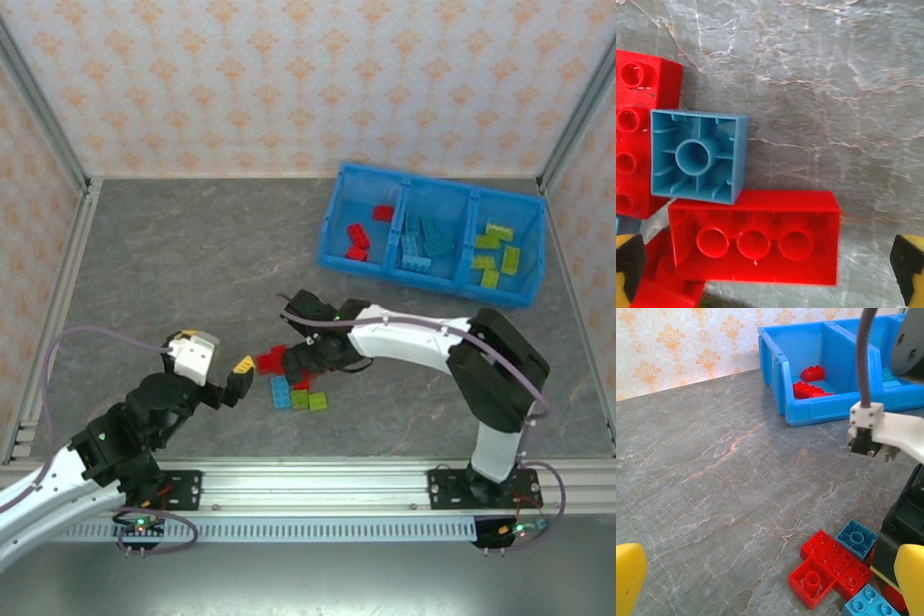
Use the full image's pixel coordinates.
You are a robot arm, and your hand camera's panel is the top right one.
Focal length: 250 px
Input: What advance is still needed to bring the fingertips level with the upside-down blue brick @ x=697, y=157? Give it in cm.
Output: 1.8 cm
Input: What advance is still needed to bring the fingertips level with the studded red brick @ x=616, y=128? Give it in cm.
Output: 2.0 cm
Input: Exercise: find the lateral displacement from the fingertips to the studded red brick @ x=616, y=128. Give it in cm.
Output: 5.7 cm to the left
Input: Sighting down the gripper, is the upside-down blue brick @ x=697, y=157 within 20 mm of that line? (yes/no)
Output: no
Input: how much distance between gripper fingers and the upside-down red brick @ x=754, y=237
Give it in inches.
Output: 0.3 in
